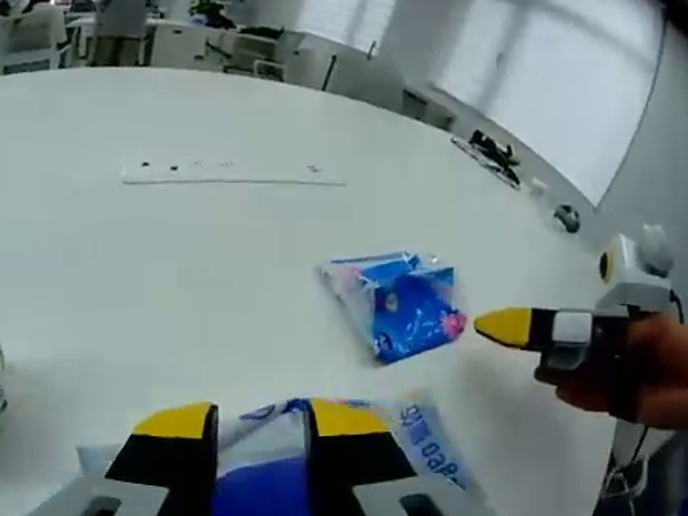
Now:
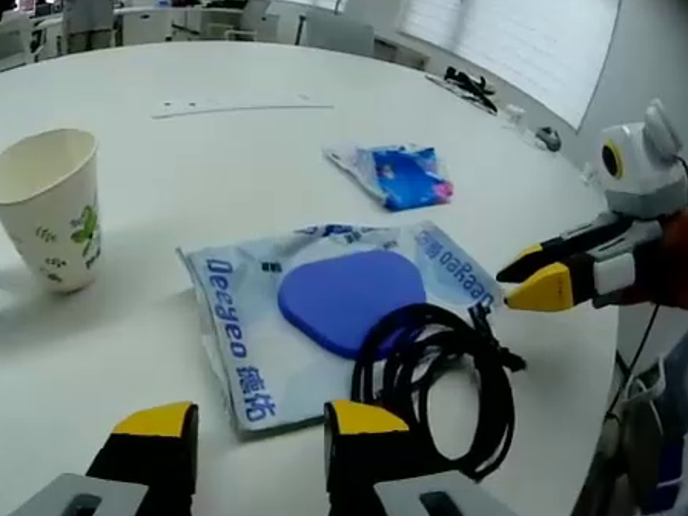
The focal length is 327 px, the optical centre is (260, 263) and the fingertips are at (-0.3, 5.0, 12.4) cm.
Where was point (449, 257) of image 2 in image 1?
[433, 449]
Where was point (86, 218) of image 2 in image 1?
out of view
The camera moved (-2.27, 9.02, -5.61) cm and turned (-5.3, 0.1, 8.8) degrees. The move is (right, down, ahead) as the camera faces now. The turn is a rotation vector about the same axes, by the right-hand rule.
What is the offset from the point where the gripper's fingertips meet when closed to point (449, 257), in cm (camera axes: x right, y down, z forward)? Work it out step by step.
Match in image 1: (433, 449)
Lens distortion: too large to triangulate
Depth ≈ 23.0 cm
Right of the camera ≈ 15.0 cm
Down from the camera ≈ -0.5 cm
Offset = (right, down, depth) − fingertips = (15.0, -0.5, 23.0) − (-0.3, 5.0, 12.4) = (15.3, -5.5, 10.6) cm
Would closing now pinch that exact spot? no
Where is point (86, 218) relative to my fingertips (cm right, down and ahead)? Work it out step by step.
Match in image 1: out of view, so can't triangulate
Depth ≈ 15.7 cm
Right of the camera ≈ -9.4 cm
Down from the camera ≈ -2.4 cm
Offset = (right, down, depth) − fingertips = (-9.4, -2.4, 15.7) − (-0.3, 5.0, 12.4) = (-9.1, -7.4, 3.3) cm
Would closing now pinch that exact spot? no
